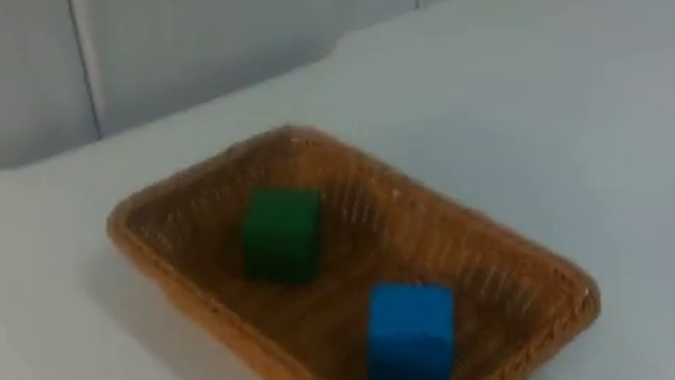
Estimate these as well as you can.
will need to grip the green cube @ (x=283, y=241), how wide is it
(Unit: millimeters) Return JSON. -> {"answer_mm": 51}
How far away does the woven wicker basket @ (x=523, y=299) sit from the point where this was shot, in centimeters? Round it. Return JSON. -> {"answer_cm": 56}
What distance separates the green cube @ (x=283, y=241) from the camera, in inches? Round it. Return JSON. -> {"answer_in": 23}
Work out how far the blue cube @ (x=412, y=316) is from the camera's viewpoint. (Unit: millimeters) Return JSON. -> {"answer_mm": 504}
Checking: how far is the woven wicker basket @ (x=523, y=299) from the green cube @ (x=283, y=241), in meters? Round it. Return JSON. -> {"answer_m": 0.16}
